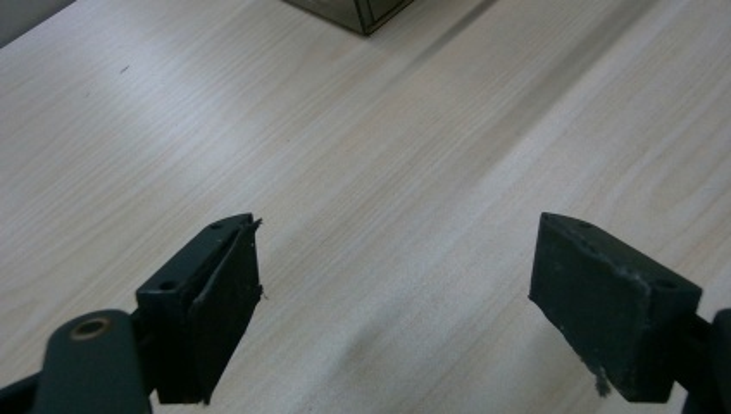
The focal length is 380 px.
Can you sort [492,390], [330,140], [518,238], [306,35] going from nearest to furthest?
1. [492,390]
2. [518,238]
3. [330,140]
4. [306,35]

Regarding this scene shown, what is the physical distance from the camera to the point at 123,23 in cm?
31.3

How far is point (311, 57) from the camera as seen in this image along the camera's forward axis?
22.4 cm

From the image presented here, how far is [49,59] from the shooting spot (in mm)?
311

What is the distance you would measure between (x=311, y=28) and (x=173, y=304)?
21.9 centimetres

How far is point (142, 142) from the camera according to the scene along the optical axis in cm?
22.2

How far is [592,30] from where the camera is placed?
18.1 cm

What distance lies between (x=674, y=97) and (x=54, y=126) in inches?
14.01

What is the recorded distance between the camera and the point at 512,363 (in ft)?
0.387

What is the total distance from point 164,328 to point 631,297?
0.269 feet

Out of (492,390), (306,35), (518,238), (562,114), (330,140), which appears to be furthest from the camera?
(306,35)

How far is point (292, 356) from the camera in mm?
136

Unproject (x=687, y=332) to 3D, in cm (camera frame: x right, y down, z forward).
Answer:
(5.4, 2.1, 6.2)

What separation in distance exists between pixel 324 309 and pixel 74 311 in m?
0.121

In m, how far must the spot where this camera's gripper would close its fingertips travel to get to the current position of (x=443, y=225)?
0.041

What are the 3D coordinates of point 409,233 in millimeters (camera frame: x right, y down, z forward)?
(17, 11, 150)

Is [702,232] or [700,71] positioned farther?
[700,71]

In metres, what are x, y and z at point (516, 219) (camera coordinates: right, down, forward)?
(0.057, 0.005, 0.142)

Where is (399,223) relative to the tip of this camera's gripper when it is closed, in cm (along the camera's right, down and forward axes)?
(0.4, -0.1, 4.0)

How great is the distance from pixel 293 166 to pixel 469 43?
0.113 metres

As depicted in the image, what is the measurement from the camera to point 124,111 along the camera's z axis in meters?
0.244

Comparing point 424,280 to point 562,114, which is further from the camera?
point 562,114

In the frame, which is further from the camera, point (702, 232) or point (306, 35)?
point (306, 35)

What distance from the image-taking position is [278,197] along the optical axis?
17.6cm

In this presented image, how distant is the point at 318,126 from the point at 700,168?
0.524 feet

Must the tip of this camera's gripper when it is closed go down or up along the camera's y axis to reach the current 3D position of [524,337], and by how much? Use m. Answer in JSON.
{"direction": "down", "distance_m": 0.035}

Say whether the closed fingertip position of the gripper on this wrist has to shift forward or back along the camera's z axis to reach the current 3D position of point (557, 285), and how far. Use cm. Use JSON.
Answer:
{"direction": "back", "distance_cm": 2.7}
